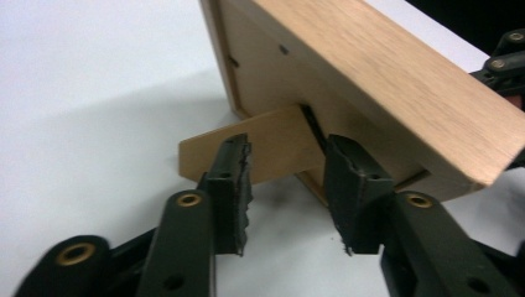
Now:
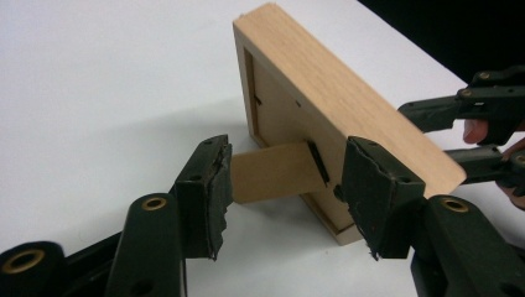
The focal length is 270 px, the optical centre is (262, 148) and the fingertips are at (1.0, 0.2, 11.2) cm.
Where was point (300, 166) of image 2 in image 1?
[292, 138]
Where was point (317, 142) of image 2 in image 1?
[313, 104]
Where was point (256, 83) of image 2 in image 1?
[230, 40]
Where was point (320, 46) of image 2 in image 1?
out of view
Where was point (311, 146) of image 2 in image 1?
[305, 110]
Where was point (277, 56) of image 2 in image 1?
out of view
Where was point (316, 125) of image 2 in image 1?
[311, 78]
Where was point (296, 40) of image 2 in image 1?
out of view
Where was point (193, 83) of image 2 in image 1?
[160, 54]
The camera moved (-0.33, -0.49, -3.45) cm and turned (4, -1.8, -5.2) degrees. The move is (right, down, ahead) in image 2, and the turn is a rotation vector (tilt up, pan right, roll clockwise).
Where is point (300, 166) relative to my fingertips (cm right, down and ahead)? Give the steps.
Same point in image 1: (292, 138)
Lens distortion: small
With the camera's turn undone = (292, 138) rotated by (-4, 1.8, 5.2) degrees = (301, 160)
Parallax in y = 160 − 166 = -6 px, too small to triangulate
Depth ≈ 15.7 cm
Right of the camera = (x − centre x) × depth ÷ focal length = (300 − 262) × 15.7 ÷ 270 = 2.2 cm
Down from the camera = (y − centre y) × depth ÷ focal length = (166 − 148) × 15.7 ÷ 270 = 1.0 cm
Offset = (right, down, depth) − fingertips = (2.2, 1.0, 15.7) − (1.0, 0.2, 11.2) = (1.2, 0.8, 4.5) cm
Between the fingers? no
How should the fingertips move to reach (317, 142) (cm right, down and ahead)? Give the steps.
Same point in image 1: (313, 104)
Lens distortion: small
With the camera's turn undone = (313, 104) rotated by (-4, 1.8, 5.2) degrees = (324, 128)
Parallax in y = 128 − 142 = -14 px
Pixels from centre = 128 − 148 = -20 px
Depth = (focal length × move down − pixels from centre × move ahead) ÷ parallax = (270 × (-0.49) − (-20) × (-3.45)) ÷ (-14) = (-132.3 − 69) ÷ (-14) = -201.3 ÷ (-14) = 14.4 cm
Right of the camera = (x − centre x) × depth ÷ focal length = (317 − 262) × 14.4 ÷ 270 = 2.9 cm
Down from the camera = (y − centre y) × depth ÷ focal length = (142 − 148) × 14.4 ÷ 270 = -0.3 cm
Offset = (right, down, depth) − fingertips = (2.9, -0.3, 14.4) − (1.0, 0.2, 11.2) = (1.9, -0.5, 3.2) cm
Between the fingers? no
